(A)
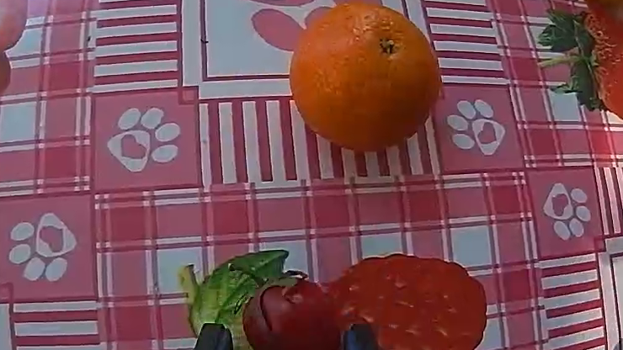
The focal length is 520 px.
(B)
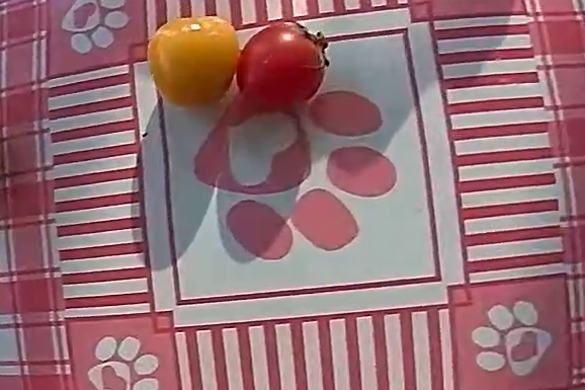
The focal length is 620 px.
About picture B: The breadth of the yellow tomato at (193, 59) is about 2.2 cm.
